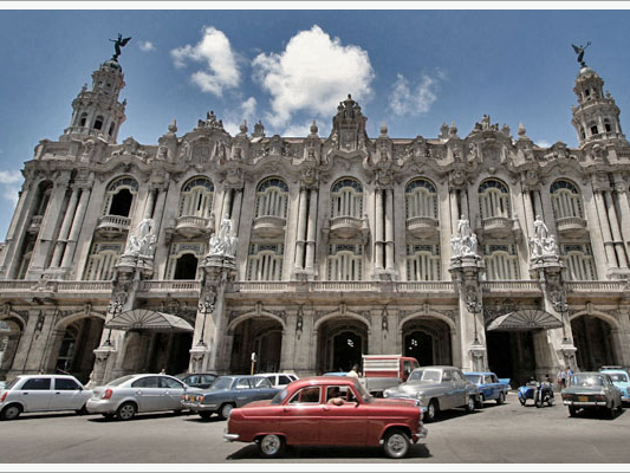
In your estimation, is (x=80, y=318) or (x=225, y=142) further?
(x=225, y=142)

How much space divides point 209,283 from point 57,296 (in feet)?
33.7

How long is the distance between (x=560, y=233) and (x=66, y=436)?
3034 cm

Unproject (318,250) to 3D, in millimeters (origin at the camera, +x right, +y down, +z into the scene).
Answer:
(297, 970, 28358)

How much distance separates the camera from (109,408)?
1247 centimetres

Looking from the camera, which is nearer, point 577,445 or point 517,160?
point 577,445

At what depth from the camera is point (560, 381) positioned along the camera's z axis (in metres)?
20.1

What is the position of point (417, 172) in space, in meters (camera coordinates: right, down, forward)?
(8.19, -5.13, 30.67)

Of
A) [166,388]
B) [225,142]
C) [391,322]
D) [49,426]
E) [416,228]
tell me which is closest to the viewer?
[49,426]

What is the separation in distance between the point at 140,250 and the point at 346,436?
896 inches

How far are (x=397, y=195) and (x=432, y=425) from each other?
20687 mm

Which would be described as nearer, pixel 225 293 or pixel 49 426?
pixel 49 426

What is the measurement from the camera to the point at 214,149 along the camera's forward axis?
108 ft

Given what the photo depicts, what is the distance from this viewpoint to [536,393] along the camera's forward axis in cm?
1513

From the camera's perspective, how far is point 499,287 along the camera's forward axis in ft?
78.1

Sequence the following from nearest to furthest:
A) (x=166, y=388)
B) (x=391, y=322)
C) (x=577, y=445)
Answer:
(x=577, y=445)
(x=166, y=388)
(x=391, y=322)

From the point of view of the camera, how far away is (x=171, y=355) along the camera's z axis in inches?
1096

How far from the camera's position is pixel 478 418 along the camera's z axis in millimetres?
12675

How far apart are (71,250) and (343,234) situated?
64.8ft

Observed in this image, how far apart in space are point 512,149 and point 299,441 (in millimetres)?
30611

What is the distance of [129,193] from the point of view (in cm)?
3269

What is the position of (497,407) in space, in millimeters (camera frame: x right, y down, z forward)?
(7467, 6989, 15649)

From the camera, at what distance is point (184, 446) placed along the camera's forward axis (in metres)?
8.54
